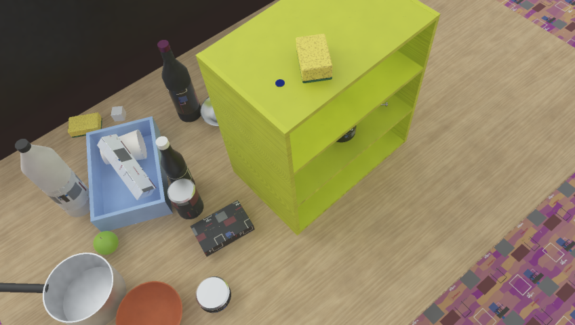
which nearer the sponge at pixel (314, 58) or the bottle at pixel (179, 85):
The sponge
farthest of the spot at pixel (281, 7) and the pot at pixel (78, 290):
The pot at pixel (78, 290)
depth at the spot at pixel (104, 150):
4 feet
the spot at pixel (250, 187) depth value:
4 feet
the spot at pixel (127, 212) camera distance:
4 feet
